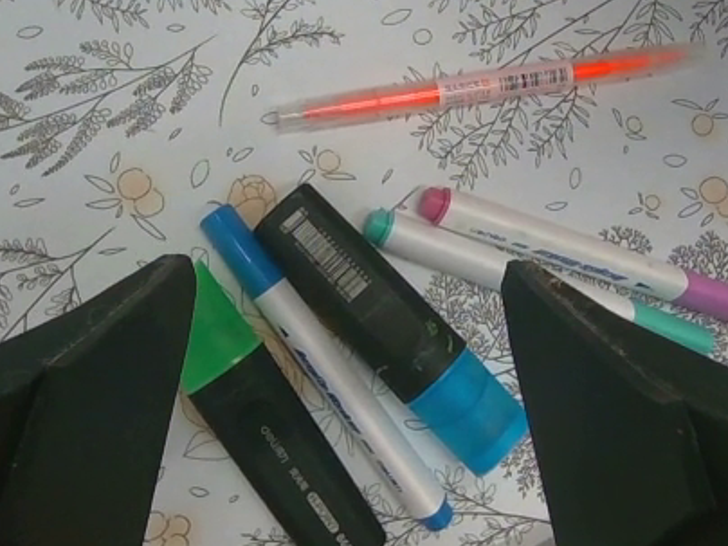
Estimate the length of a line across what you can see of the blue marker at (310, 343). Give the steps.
Actual size ≈ 12.3 cm
Opposite edges: (213, 211), (445, 526)
Size in pixels = sqrt((445 - 213)^2 + (526 - 211)^2) = 391 px
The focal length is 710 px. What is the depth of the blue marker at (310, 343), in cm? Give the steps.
Distance from the camera = focal length * actual size / size in pixels = 710 * 12.3 / 391 = 22.3 cm
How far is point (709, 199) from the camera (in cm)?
25.3
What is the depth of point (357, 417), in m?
0.221
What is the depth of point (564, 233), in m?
0.238
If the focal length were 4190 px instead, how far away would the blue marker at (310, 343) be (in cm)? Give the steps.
Distance from the camera = focal length * actual size / size in pixels = 4190 * 12.3 / 391 = 131.8 cm
